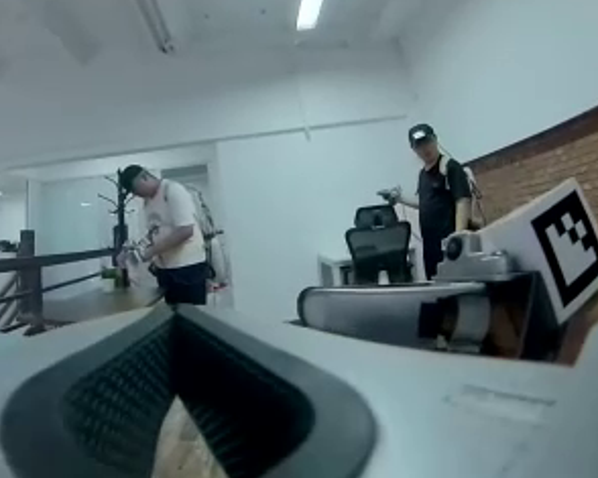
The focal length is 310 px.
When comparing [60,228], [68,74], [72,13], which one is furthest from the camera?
[60,228]

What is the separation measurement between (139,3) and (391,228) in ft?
10.145

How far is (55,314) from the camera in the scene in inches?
53.35

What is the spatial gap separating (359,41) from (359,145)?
1359 mm

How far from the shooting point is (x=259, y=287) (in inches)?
139.58

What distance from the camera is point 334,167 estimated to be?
3.588 metres

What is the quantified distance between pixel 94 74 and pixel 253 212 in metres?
2.730

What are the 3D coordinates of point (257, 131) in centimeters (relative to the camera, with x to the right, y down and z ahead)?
(-42.5, -121.4, 336.1)

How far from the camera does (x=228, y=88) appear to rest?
128.02 inches

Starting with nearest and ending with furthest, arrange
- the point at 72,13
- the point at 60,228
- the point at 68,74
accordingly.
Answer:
the point at 72,13, the point at 68,74, the point at 60,228

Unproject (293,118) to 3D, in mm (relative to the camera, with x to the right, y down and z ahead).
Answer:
(-1, -1358, 3436)

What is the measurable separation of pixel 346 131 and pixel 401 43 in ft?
4.793

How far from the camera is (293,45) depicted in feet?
11.079

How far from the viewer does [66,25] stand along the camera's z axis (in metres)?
2.131

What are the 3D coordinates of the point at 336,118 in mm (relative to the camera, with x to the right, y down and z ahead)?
(497, -1358, 3542)

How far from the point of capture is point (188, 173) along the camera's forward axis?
5.053 meters

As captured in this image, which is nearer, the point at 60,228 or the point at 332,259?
the point at 332,259

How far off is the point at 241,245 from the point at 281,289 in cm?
67.5

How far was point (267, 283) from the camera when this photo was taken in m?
3.555

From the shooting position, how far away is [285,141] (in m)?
3.450

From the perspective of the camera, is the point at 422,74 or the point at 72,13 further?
the point at 422,74

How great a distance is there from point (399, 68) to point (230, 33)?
2.194m

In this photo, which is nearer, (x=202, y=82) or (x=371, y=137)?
(x=202, y=82)
